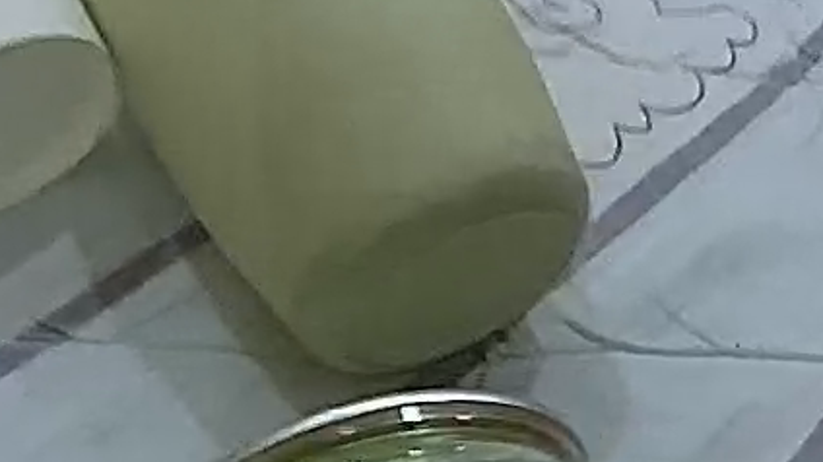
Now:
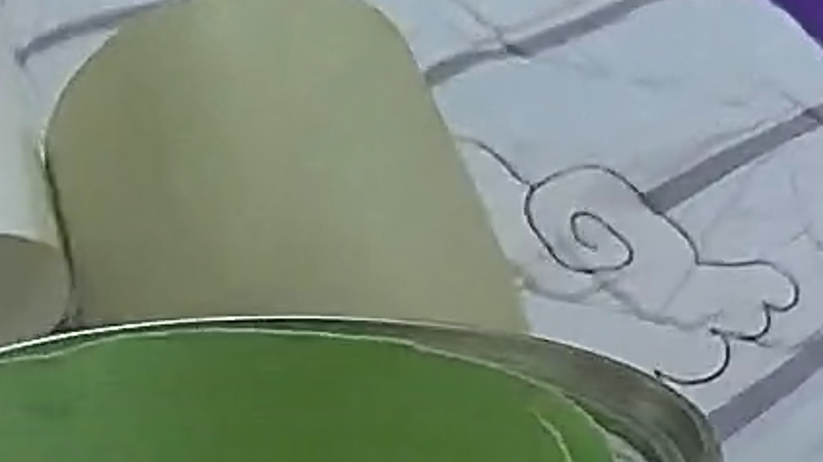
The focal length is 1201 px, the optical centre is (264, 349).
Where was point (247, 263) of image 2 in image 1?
[279, 14]
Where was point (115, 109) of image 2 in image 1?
out of view
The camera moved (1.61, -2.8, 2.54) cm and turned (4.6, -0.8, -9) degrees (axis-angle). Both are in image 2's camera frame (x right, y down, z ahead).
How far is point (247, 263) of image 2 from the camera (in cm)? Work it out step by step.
Match in image 1: (279, 14)
Lens distortion: too large to triangulate
Depth ~ 18.5 cm
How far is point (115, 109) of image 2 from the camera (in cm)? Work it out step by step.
Match in image 1: out of view, so can't triangulate
Depth ~ 20.8 cm
